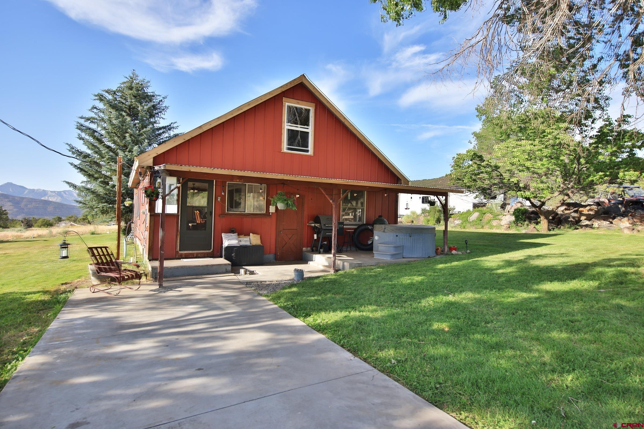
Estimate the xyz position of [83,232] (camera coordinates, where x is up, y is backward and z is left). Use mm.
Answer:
(-1160, -21734, 15770)

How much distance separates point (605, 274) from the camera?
641 cm

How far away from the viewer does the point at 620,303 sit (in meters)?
4.75

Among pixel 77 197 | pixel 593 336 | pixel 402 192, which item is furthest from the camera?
pixel 77 197

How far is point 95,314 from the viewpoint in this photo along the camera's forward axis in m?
5.02

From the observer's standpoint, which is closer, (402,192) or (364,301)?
(364,301)

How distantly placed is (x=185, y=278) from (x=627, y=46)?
9.16 metres

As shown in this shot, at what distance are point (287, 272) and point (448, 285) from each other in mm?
3985

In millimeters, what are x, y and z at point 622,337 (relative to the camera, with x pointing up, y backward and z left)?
(-1359, -3639, -3319)

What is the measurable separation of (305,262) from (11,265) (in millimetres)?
8480

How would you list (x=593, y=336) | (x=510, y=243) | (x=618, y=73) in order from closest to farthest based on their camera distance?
(x=593, y=336), (x=618, y=73), (x=510, y=243)

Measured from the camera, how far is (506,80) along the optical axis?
5.17 m

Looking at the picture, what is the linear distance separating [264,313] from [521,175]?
18.4m

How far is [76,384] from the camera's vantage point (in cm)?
290

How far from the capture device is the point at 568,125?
604cm

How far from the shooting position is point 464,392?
109 inches

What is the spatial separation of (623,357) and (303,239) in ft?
27.7

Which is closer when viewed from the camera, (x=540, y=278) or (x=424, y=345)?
(x=424, y=345)

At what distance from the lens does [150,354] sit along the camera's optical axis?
356 cm

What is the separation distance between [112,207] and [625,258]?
24810 mm

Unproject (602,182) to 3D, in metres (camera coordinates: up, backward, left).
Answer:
(1.59, -16.66, -14.18)

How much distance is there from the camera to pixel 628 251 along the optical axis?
9.38m

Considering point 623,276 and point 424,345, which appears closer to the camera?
point 424,345
